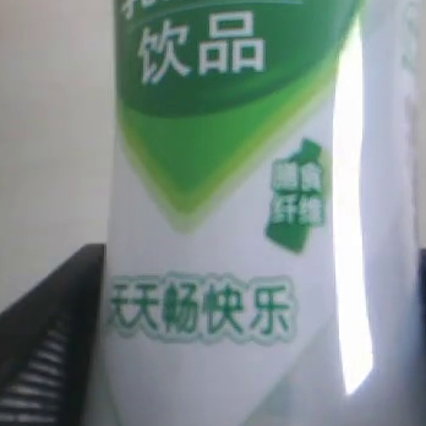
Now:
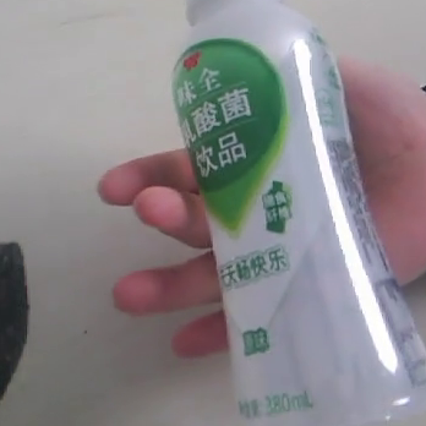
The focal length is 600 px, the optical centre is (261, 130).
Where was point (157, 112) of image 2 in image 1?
out of view
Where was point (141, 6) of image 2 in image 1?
out of view
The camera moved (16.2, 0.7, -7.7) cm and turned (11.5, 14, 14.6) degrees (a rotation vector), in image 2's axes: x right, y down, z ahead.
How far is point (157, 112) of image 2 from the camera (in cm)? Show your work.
Match in image 1: out of view, so can't triangulate
Estimated depth ≈ 32.5 cm
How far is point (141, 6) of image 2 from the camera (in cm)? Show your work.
Match in image 1: out of view, so can't triangulate
Estimated depth ≈ 35.7 cm
